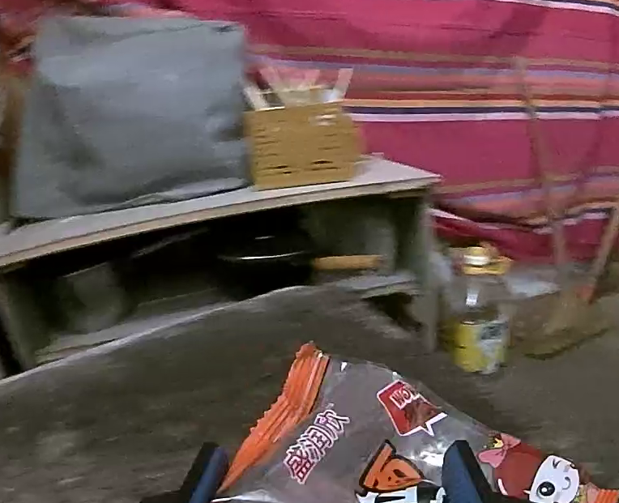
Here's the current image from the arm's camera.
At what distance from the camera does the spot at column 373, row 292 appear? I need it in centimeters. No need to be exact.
88 centimeters.
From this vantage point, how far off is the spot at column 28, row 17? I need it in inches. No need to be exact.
The camera is 37 inches from the spot at column 28, row 17.
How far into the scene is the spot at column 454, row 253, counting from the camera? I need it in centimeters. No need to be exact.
Maybe 124 centimeters.
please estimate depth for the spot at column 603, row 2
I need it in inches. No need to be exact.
About 48 inches.
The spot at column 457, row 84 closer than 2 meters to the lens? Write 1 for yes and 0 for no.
1
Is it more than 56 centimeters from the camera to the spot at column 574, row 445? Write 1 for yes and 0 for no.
0
